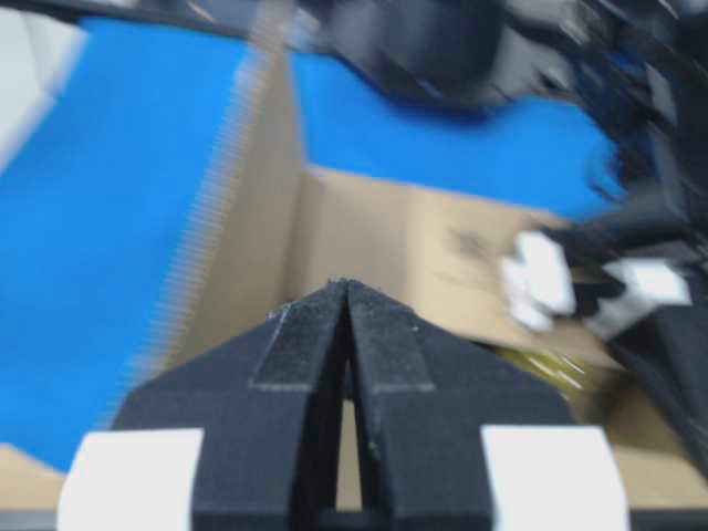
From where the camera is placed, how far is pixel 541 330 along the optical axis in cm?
30.9

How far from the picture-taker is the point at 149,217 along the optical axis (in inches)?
17.64

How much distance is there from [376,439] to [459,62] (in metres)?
0.51

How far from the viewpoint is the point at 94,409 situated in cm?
35.3

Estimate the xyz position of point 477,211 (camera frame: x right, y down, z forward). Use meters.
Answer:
(0.064, -0.032, 0.362)

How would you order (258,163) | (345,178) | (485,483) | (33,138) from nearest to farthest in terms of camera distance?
(485,483)
(258,163)
(345,178)
(33,138)

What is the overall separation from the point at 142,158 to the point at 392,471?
0.44 meters

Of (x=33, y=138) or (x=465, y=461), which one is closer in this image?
(x=465, y=461)

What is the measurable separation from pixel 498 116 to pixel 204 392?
52.7 centimetres

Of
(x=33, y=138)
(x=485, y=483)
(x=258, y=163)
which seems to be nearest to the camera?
(x=485, y=483)

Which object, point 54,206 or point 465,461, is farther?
point 54,206

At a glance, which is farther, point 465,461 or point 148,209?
point 148,209

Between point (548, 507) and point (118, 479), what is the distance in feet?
0.15

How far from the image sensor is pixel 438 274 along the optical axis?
1.076ft

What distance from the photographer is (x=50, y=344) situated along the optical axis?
37.4 centimetres

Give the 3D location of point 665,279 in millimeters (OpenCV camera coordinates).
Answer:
(121, 1, 275)

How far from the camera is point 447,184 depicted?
51.2cm

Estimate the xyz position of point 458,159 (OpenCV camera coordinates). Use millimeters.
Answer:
(81, -86, 534)

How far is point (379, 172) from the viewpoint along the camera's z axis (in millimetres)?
507

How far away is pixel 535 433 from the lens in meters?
0.08

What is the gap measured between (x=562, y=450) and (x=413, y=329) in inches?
1.76

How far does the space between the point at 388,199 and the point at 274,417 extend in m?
0.27

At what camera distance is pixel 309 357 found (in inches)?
4.25
